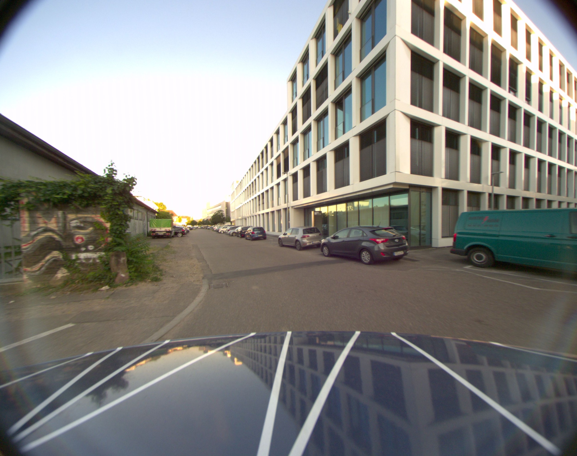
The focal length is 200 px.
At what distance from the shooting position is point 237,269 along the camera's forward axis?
8272 mm

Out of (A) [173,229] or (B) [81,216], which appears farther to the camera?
(A) [173,229]

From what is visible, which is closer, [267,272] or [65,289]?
[65,289]

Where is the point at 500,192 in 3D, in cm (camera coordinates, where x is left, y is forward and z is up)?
(-1483, 1427, 270)

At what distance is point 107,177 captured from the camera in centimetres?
480

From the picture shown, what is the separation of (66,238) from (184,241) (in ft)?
57.5

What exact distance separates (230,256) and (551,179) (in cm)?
3015

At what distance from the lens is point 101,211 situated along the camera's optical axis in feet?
15.6

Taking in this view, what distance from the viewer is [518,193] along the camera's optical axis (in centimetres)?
1554

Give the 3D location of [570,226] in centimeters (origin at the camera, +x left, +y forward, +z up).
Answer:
(-836, 602, 12)

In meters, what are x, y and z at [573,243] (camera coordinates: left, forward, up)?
(-7.19, 5.14, -0.35)

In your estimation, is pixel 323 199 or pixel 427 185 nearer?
pixel 427 185

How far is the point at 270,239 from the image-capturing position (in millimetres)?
21972

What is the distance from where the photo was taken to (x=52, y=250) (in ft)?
14.9

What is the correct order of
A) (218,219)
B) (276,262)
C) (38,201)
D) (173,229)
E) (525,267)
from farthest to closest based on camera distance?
1. (218,219)
2. (173,229)
3. (276,262)
4. (525,267)
5. (38,201)

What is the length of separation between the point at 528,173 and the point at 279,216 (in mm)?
23930

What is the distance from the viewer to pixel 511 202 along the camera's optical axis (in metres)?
16.0

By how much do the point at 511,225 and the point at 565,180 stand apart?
25709 mm

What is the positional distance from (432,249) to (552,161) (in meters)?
19.3

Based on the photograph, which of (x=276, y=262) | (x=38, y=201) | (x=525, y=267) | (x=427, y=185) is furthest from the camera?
(x=427, y=185)

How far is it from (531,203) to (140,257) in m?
27.1

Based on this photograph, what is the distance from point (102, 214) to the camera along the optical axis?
483cm

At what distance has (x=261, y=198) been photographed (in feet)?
114
